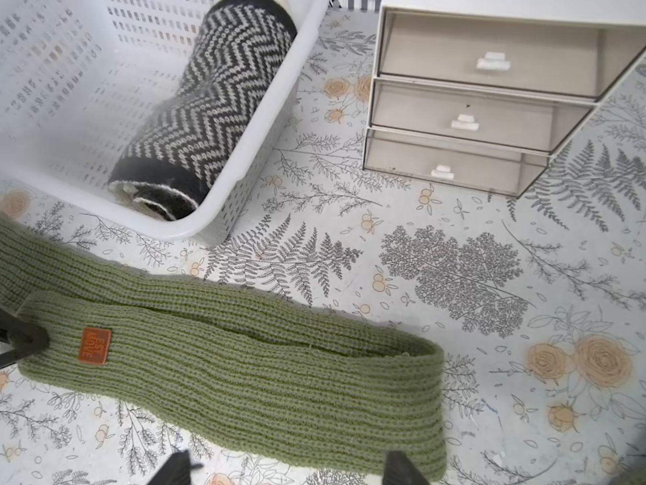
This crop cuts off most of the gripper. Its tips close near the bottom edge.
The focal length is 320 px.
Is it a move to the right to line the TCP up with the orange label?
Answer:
no
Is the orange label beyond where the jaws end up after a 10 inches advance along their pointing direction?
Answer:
no
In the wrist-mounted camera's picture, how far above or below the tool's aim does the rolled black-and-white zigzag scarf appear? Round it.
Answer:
3 inches up in the wrist view.
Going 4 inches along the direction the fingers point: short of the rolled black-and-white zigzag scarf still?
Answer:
yes
